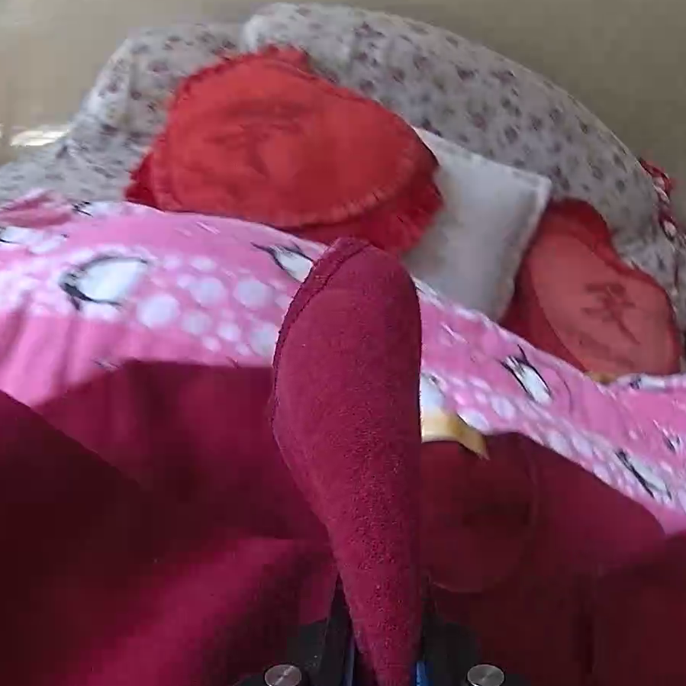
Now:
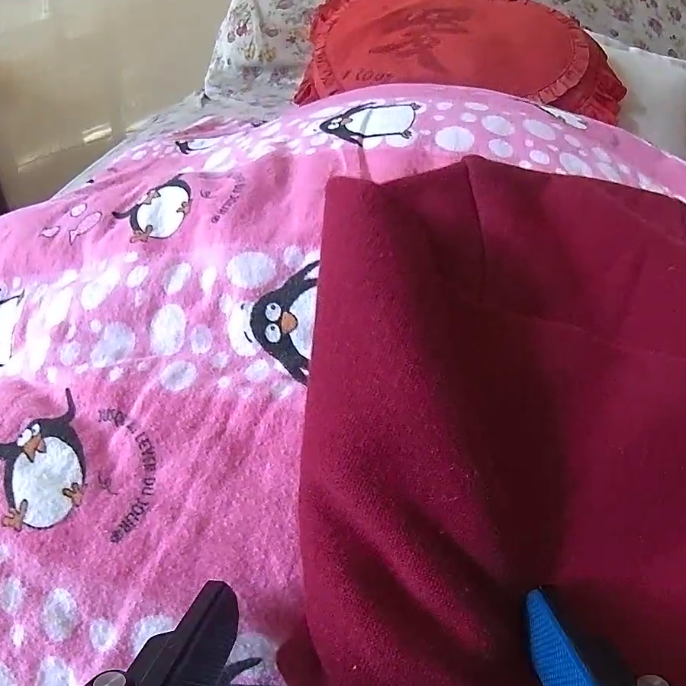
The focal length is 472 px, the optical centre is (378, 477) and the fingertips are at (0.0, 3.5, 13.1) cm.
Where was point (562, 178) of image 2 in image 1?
[215, 372]
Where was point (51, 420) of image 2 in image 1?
out of view
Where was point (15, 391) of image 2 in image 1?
out of view
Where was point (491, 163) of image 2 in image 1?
[148, 363]
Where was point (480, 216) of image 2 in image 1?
[109, 424]
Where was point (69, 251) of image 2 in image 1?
out of view
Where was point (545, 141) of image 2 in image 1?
[247, 310]
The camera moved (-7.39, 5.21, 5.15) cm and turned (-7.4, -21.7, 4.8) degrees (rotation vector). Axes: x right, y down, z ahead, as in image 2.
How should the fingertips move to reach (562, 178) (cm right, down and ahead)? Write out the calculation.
Match in image 1: (215, 372)
Lens distortion: too large to triangulate
Depth by eye: about 15.2 cm
Right of the camera: about 7.4 cm
Down from the camera: about -12.1 cm
Offset = (right, down, depth) - fingertips = (7.4, -12.1, 15.2) - (0.0, 3.5, 13.1) = (7.4, -15.6, 2.1) cm
Is that point where the fingertips would close? no
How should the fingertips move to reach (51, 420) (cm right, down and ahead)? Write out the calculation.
Match in image 1: out of view, so can't triangulate
Depth by eye: about 14.4 cm
Right of the camera: about -12.2 cm
Down from the camera: about -2.1 cm
Offset = (right, down, depth) - fingertips = (-12.2, -2.1, 14.4) - (0.0, 3.5, 13.1) = (-12.2, -5.6, 1.3) cm
Is that point where the fingertips would close? no
